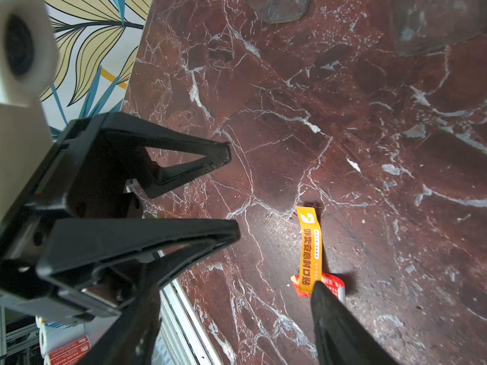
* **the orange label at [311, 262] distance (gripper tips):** 14.7 centimeters.
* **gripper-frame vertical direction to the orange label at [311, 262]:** Down.
